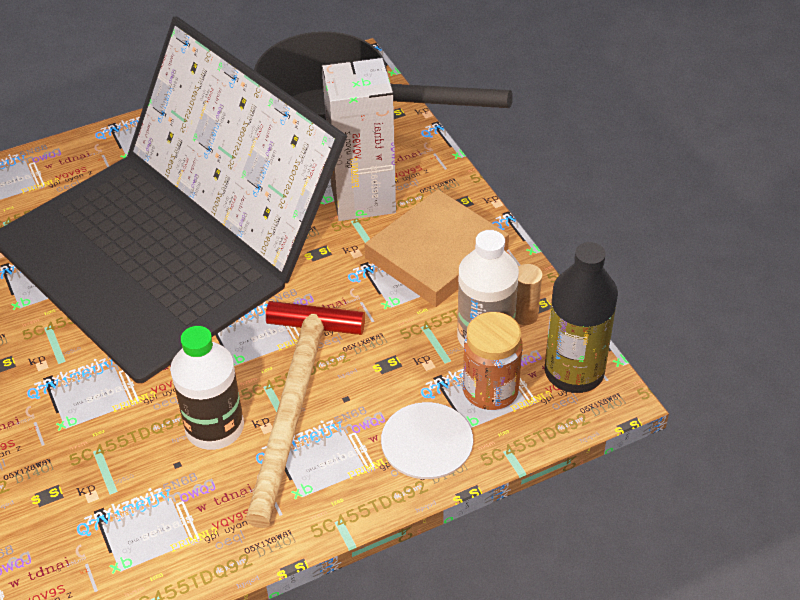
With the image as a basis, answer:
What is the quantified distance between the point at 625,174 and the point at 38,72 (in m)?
1.519

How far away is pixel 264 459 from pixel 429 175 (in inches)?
19.11

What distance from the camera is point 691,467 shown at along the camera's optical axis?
2427 mm

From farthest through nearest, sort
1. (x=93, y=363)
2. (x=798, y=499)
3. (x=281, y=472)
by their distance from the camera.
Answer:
(x=798, y=499) → (x=93, y=363) → (x=281, y=472)

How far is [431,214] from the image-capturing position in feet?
5.038

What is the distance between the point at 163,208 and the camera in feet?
5.154

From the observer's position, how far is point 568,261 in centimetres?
279.7

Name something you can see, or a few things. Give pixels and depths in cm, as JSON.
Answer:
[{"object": "bottle", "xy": [486, 281], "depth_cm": 134.1}, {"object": "jar", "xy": [492, 361], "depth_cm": 130.8}]

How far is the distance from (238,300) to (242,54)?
6.459 ft

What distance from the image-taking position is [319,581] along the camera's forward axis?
227.7cm

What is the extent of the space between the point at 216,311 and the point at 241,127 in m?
0.225

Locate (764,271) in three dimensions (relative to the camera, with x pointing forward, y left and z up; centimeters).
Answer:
(276.7, -79.3, 6.2)

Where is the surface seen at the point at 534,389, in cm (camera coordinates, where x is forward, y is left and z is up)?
(138.8, -14.7, -9.8)

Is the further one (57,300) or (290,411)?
(57,300)

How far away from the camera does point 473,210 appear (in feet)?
5.178

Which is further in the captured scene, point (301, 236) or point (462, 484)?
point (301, 236)

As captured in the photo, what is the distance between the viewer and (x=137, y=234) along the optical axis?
1.541 m

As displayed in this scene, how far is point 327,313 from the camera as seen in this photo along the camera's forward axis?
1433 millimetres
